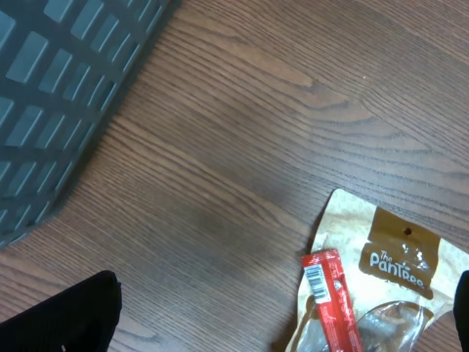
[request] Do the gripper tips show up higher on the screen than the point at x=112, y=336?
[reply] Yep.
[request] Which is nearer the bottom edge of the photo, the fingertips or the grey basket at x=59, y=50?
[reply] The fingertips are closer to the bottom edge than the grey basket at x=59, y=50.
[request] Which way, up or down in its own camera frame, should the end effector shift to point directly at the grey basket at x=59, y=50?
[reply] That's a move up.
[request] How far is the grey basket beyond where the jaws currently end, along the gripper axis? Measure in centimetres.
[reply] Still 11.4 cm.
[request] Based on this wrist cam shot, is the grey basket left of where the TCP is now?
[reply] Yep
